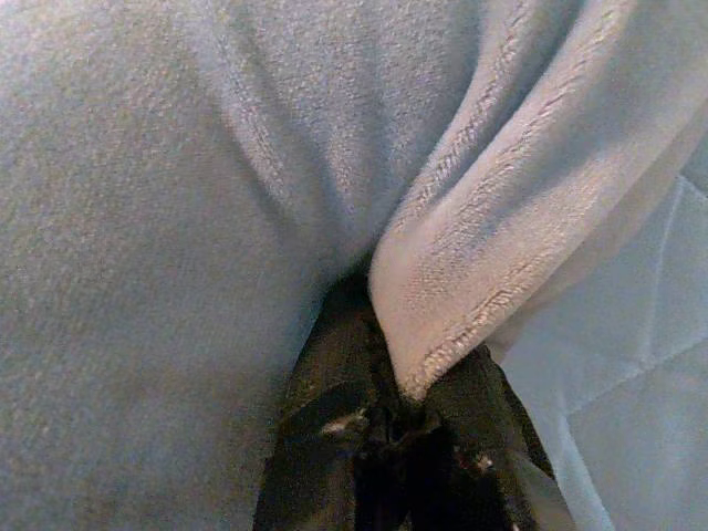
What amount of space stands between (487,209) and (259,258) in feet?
0.12

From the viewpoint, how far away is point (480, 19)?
0.209ft

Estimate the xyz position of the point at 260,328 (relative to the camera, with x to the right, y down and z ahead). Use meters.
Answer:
(-0.015, 0.010, 0.075)

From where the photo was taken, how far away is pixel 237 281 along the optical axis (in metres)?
0.07

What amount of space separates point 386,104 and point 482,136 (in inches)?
0.60

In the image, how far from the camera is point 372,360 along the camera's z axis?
0.213ft

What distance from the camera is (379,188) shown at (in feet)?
0.24

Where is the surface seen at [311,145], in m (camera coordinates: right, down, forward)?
(-0.006, -0.018, 0.070)

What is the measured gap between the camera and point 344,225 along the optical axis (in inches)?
3.05

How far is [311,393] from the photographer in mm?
61

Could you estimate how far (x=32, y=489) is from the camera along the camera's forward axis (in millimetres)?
55

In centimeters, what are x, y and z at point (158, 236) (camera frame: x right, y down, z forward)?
(-2.6, -0.4, 6.1)

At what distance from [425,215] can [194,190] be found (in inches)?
1.35

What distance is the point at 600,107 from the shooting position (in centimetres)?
6.3

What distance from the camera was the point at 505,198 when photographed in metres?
0.06

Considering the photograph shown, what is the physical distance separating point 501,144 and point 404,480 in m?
0.05

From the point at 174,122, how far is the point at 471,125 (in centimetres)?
4.3

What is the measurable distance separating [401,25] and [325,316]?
4.5 cm
